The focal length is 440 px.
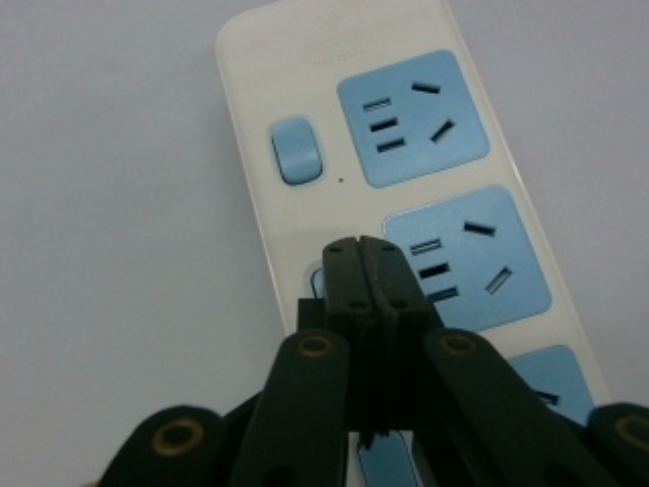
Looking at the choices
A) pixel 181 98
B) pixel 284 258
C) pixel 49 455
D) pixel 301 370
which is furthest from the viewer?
pixel 181 98

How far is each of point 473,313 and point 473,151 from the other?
42 mm

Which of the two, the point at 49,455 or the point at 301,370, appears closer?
the point at 301,370

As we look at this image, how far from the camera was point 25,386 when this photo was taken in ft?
0.473

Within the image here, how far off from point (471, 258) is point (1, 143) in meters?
0.175

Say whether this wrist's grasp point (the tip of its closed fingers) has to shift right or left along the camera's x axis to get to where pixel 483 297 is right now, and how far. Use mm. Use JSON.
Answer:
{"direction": "right", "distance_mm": 30}

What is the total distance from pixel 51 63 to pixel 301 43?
0.111 m

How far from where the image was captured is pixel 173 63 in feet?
0.549

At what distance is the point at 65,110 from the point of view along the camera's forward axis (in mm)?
167

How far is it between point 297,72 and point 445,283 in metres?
0.072

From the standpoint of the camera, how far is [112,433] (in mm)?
138

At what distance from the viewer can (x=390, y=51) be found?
0.125 m

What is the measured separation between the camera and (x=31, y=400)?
0.143 meters

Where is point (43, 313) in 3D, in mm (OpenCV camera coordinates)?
(-96, 24, 149)

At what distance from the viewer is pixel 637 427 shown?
55mm

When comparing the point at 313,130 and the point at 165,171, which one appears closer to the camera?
the point at 313,130

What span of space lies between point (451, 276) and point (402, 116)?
45 mm

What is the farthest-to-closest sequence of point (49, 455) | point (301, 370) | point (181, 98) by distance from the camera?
point (181, 98)
point (49, 455)
point (301, 370)

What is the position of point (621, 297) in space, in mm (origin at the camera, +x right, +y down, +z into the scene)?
(91, 16, 134)

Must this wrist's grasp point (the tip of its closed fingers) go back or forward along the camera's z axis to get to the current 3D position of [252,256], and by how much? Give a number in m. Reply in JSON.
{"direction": "forward", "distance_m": 0.034}

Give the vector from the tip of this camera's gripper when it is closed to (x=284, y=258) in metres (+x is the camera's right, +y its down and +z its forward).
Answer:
(-0.020, -0.004, 0.003)

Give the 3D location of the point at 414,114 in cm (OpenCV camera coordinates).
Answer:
(2.5, -3.5, 12.0)

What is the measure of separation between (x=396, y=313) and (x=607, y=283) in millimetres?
98

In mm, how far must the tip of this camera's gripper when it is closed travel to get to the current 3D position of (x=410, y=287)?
34

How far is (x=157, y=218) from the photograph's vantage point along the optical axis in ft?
0.503

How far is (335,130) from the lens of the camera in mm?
121
